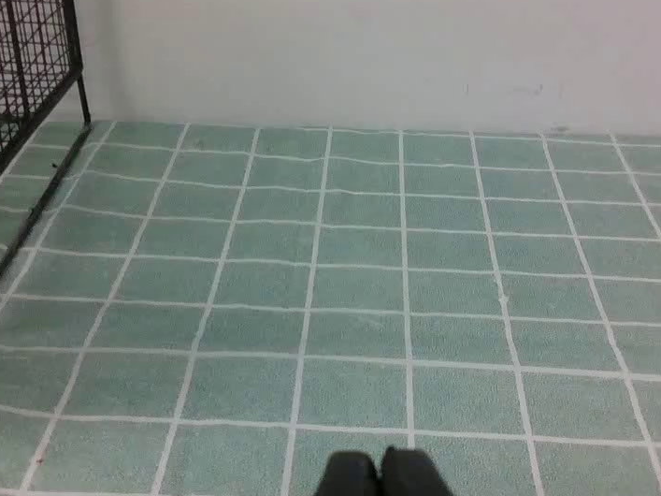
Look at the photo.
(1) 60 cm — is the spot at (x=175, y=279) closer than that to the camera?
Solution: yes
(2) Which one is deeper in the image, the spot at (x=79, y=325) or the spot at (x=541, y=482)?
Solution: the spot at (x=79, y=325)
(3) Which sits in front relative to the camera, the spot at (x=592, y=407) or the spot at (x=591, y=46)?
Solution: the spot at (x=592, y=407)
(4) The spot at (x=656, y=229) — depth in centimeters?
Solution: 48.4 cm
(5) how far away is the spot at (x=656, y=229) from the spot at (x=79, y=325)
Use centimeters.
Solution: 32.0 cm
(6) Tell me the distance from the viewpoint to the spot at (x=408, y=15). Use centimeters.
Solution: 54.9 cm
